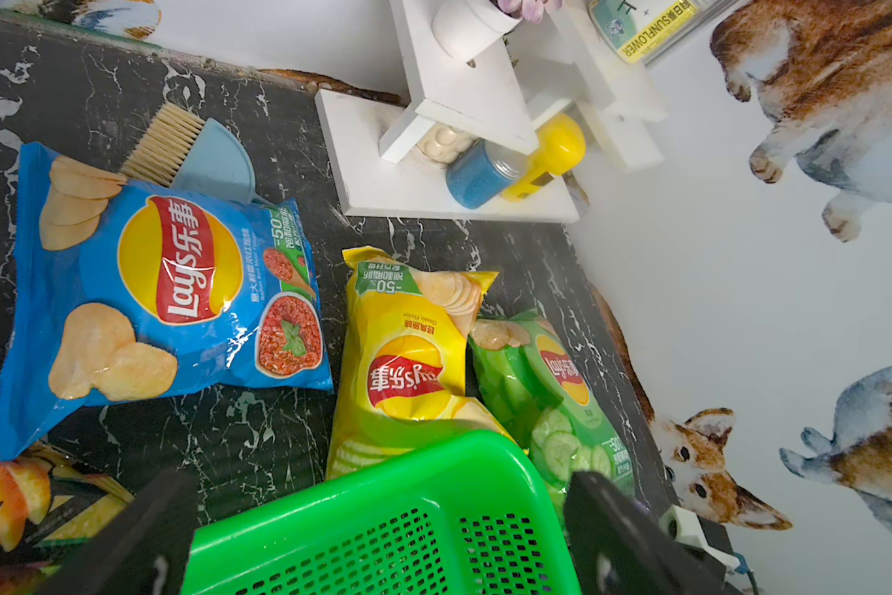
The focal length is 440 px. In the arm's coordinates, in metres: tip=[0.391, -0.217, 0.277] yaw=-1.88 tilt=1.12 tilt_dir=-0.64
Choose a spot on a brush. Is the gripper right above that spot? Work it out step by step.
Brush: at (157, 160)
Spot straight below the gripper: (155, 520)
Gap right in the image ≈ -0.064 m
Gap up in the image ≈ 0.250 m
Image right, in the arm's axes = (cos(yaw), sin(yaw)) = (cos(-1.88), sin(-1.88)) = (-0.304, -0.953)
Image up, in the arm's axes = (-sin(yaw), cos(yaw)) = (0.953, -0.304)
Move = gap right × image right + gap up × image up = -0.064 × (-0.304, -0.953) + 0.250 × (0.953, -0.304) = (0.258, -0.015) m
New position = tip + move = (0.391, -0.217) + (0.258, -0.015) = (0.649, -0.232) m
Length of the move = √(0.258² + (-0.015)²) = 0.258 m
Lined up (within 0.02 m)? 0.258 ≥ 0.02, so no
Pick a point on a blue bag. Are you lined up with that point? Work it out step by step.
Blue bag: at (183, 260)
Spot straight below the gripper: (155, 520)
Gap right in the image ≈ -0.032 m (measured in the arm's xy plane; from this camera angle, the point appears right of the landing spot)
Gap up in the image ≈ 0.130 m
Image right, in the arm's axes = (cos(yaw), sin(yaw)) = (cos(-1.88), sin(-1.88)) = (-0.304, -0.953)
Image up, in the arm's axes = (-sin(yaw), cos(yaw)) = (0.953, -0.304)
Move = gap right × image right + gap up × image up = -0.032 × (-0.304, -0.953) + 0.130 × (0.953, -0.304) = (0.134, -0.009) m
New position = tip + move = (0.391, -0.217) + (0.134, -0.009) = (0.525, -0.226) m
Length of the move = √(0.134² + (-0.009)²) = 0.134 m
Lined up (within 0.02 m)? 0.134 ≥ 0.02, so no
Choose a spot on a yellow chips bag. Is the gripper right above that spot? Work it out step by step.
Yellow chips bag: at (405, 407)
Spot straight below the gripper: (155, 520)
Gap right in the image ≈ 0.148 m
Gap up in the image ≈ 0.072 m
Image right, in the arm's axes = (cos(yaw), sin(yaw)) = (cos(-1.88), sin(-1.88)) = (-0.304, -0.953)
Image up, in the arm's axes = (-sin(yaw), cos(yaw)) = (0.953, -0.304)
Move = gap right × image right + gap up × image up = 0.148 × (-0.304, -0.953) + 0.072 × (0.953, -0.304) = (0.024, -0.163) m
New position = tip + move = (0.391, -0.217) + (0.024, -0.163) = (0.415, -0.380) m
Length of the move = √(0.024² + (-0.163)²) = 0.165 m
Lined up (within 0.02 m)? 0.165 ≥ 0.02, so no
